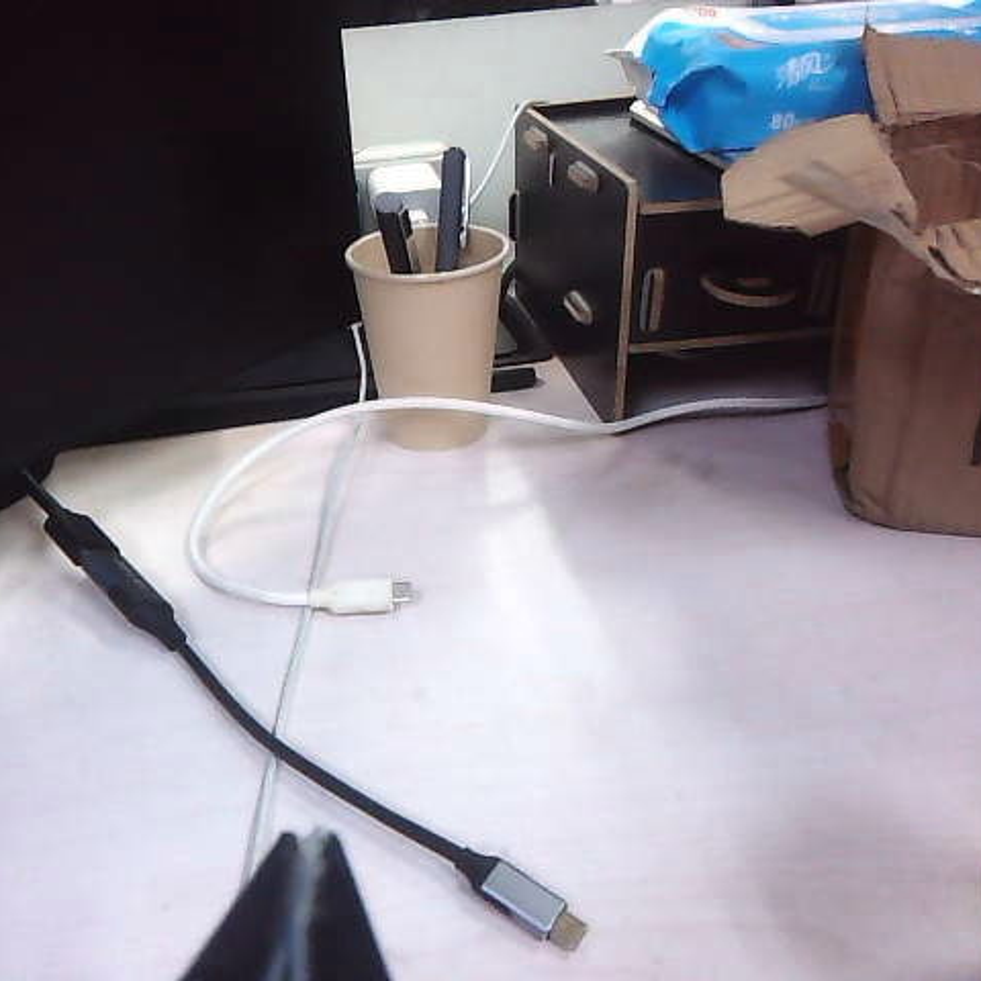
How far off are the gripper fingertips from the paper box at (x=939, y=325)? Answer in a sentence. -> The gap is 327 millimeters.
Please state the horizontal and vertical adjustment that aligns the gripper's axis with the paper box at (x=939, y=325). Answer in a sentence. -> Shift 198 millimeters right and 30 millimeters down.
